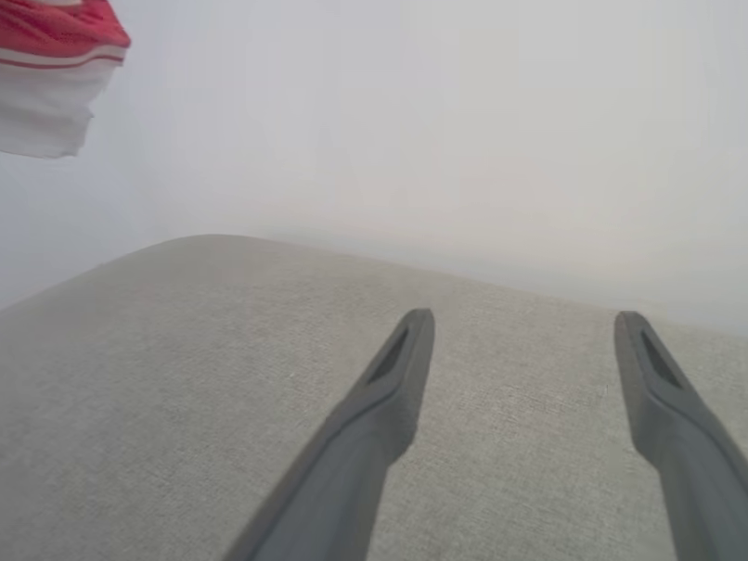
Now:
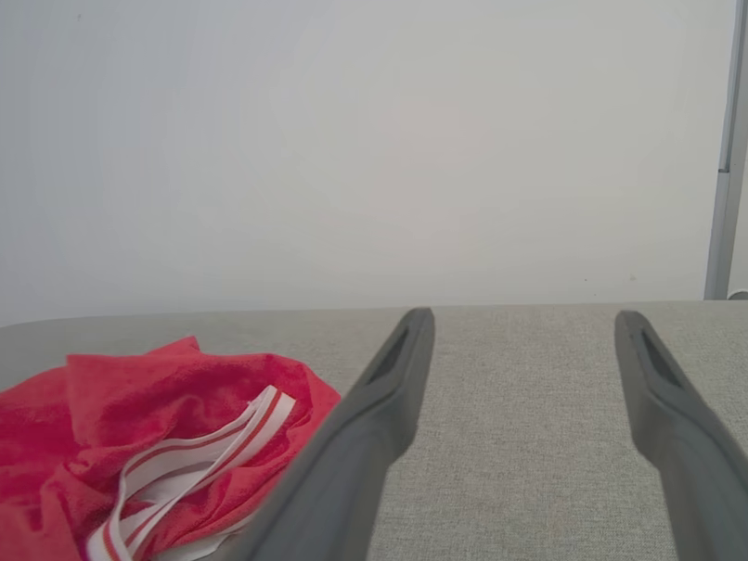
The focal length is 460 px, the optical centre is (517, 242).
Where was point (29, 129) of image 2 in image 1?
[243, 41]
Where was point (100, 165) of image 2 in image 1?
[303, 87]
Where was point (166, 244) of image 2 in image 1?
[353, 176]
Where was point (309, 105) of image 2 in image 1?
[522, 45]
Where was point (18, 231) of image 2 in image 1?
[226, 140]
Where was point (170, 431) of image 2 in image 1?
hidden
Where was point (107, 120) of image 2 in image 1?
[314, 40]
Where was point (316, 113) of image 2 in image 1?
[529, 56]
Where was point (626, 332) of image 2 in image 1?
on the gripper
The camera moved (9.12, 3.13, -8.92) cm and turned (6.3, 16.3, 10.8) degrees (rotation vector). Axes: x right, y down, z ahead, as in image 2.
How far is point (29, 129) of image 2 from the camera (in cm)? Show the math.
Match in image 1: (243, 41)
Lens distortion: too large to triangulate
Estimated depth: about 56.2 cm
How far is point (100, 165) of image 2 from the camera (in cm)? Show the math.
Match in image 1: (303, 87)
Lens distortion: too large to triangulate
Estimated depth: about 57.9 cm
